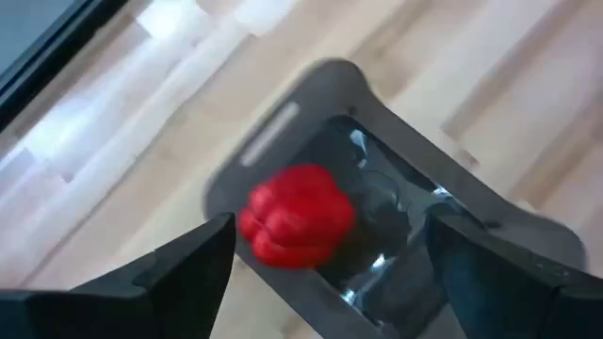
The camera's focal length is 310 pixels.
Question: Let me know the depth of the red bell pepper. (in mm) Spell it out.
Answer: One hundred ninety-one millimetres.

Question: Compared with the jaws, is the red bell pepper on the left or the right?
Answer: Left.

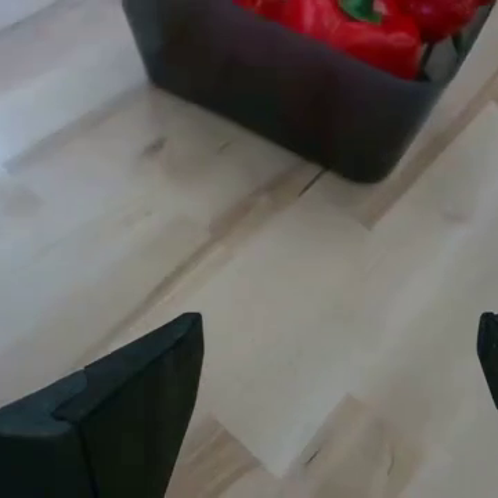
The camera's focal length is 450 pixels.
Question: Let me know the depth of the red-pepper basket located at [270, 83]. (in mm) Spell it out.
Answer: Two hundred thirty-five millimetres.

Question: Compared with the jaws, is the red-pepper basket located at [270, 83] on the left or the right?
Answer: Left.

